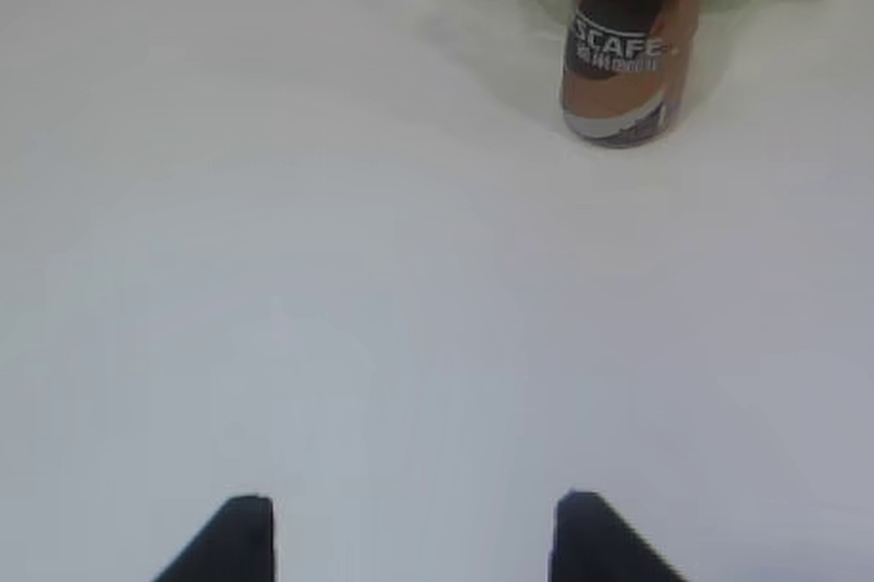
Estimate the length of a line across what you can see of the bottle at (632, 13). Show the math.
Actual size: about 5.2 cm
Edges: (577, 7), (696, 22)
Apparent size = sqrt((696 - 577)^2 + (22 - 7)^2) = 120 px
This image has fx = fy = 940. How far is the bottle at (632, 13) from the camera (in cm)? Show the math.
Depth = focal length * actual size / apparent size = 940 * 5.2 / 120 = 40.7 cm
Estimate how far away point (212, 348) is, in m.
0.409
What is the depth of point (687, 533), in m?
0.344
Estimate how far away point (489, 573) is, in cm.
34.0
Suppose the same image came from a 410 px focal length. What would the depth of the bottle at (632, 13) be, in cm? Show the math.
Depth = focal length * actual size / apparent size = 410 * 5.2 / 120 = 17.8 cm
